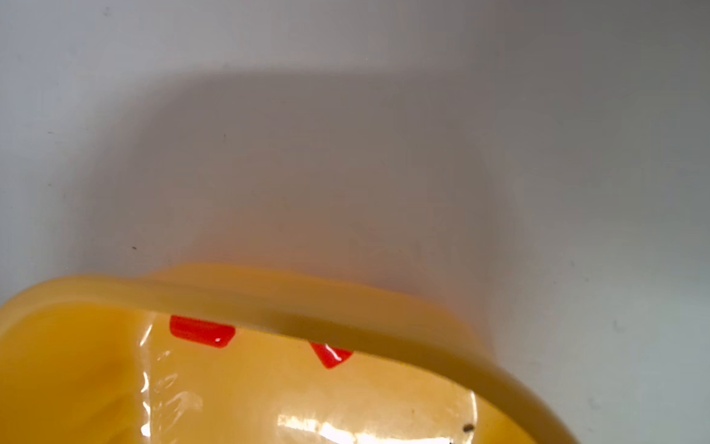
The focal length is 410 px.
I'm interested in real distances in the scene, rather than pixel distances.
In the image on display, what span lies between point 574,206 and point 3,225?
0.740 ft

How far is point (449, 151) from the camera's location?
0.140 m

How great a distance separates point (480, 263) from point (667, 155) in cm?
5.8

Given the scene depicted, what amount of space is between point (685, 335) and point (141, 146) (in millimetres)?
192

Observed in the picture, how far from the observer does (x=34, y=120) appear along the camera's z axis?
15.4 cm

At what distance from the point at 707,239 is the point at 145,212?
0.185 m

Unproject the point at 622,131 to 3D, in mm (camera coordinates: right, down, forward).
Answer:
(76, -24, 136)

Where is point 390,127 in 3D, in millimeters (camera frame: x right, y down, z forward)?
(10, -29, 141)

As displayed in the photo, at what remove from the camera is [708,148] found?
5.29 inches

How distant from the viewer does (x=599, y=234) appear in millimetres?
139

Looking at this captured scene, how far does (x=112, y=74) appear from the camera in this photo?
0.485 ft

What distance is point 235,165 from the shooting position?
5.81 inches

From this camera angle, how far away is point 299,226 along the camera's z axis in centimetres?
14.8

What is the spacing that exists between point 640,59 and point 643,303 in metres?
0.067

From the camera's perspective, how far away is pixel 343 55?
0.458ft

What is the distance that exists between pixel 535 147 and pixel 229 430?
148 millimetres

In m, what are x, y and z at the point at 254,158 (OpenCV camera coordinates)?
(-0.037, -0.021, 0.146)

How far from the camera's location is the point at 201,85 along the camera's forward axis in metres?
0.145
